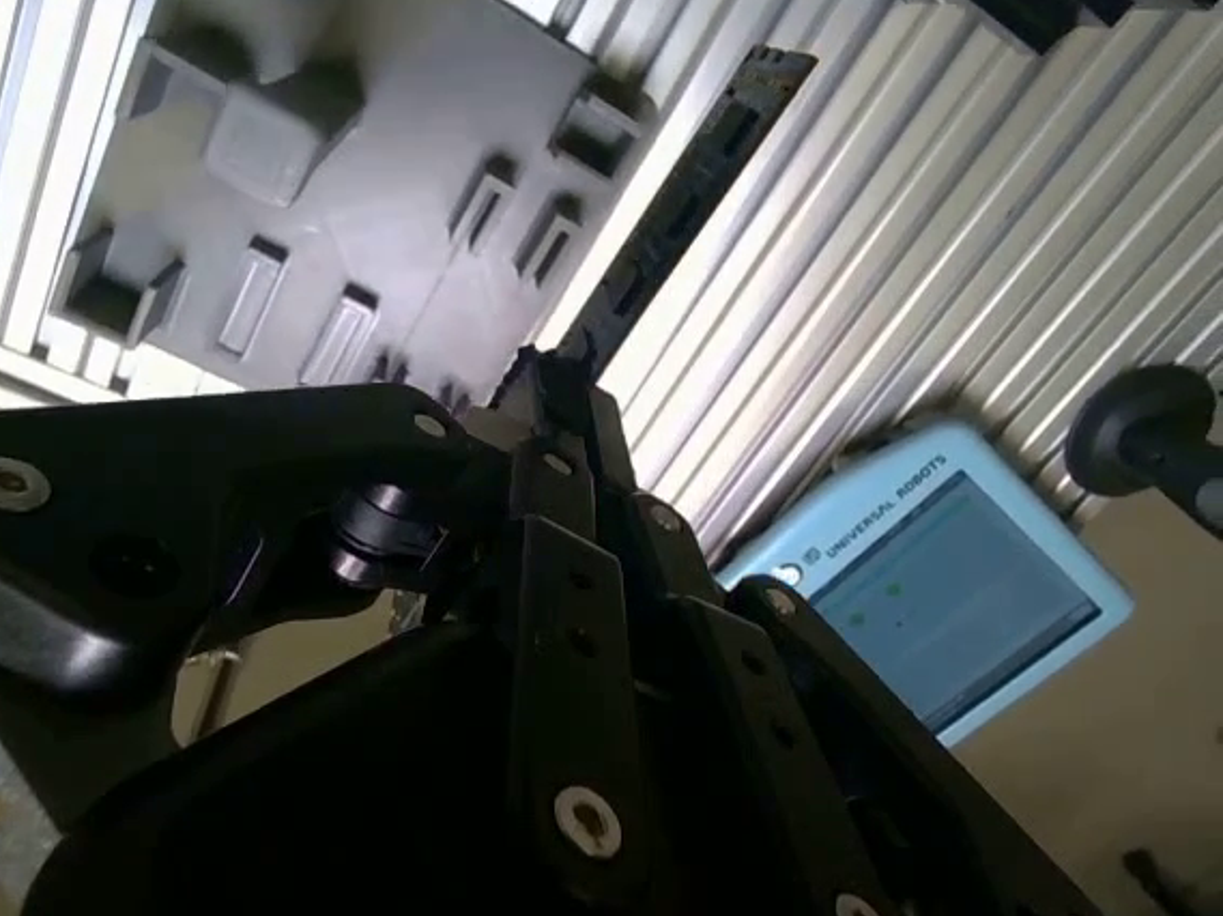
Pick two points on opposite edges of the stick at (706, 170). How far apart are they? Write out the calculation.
Physical size: about 5.9 cm
Endpoints: (595, 338), (786, 51)
Size in pixels = sqrt((786 - 595)^2 + (338 - 51)^2) = 345 px
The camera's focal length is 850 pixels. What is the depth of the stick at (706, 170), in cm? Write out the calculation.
Distance = focal length * physical size / size in pixels = 850 * 5.9 / 345 = 14.5 cm
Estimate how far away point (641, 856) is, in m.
0.063
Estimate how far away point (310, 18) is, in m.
0.351
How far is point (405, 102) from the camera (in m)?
0.368
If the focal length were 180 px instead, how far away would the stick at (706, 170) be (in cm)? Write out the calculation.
Distance = focal length * physical size / size in pixels = 180 * 5.9 / 345 = 3.1 cm
